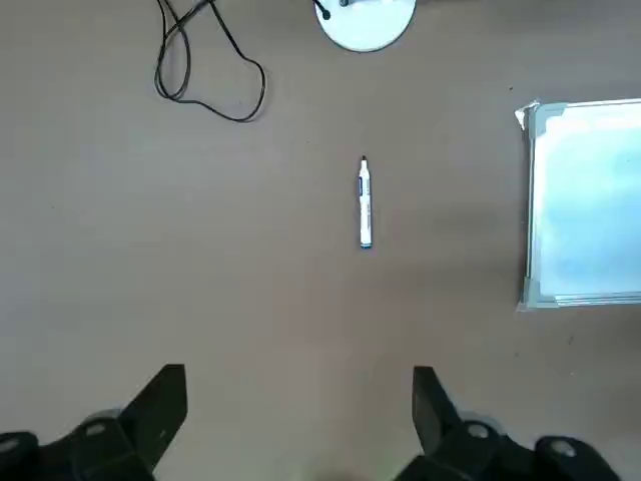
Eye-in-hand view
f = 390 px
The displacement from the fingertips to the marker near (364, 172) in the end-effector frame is 62 millimeters right, 104 millimeters up and 432 millimeters forward.
